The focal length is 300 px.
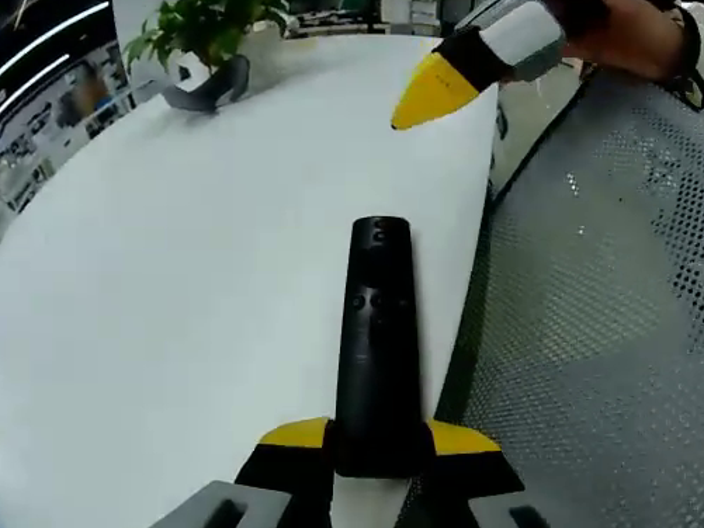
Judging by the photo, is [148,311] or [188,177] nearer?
[148,311]

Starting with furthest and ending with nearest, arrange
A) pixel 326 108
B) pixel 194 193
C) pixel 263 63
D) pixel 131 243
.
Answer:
pixel 263 63 → pixel 326 108 → pixel 194 193 → pixel 131 243

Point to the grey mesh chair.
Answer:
[634, 333]

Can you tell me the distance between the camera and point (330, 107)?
1.219ft

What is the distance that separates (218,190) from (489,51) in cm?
25.3

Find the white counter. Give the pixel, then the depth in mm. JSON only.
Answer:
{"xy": [170, 277], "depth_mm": 195}

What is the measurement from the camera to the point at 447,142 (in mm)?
282

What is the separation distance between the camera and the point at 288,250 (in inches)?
7.86

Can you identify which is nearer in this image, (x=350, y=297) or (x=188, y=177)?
(x=350, y=297)

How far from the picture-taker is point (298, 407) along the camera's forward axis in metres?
0.131

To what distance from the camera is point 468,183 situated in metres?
0.230

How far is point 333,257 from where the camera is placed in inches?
7.54

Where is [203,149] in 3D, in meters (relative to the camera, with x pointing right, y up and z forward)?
(-0.199, 0.150, 0.336)

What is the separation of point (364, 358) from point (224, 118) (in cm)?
44.8

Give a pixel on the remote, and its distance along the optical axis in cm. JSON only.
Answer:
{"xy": [375, 333], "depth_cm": 12.5}

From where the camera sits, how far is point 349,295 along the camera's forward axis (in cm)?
15.0

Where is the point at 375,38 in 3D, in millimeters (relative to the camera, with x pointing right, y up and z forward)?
(69, 895, 927)

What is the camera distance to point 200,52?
16.24 inches

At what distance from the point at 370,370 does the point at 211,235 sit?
0.569 ft
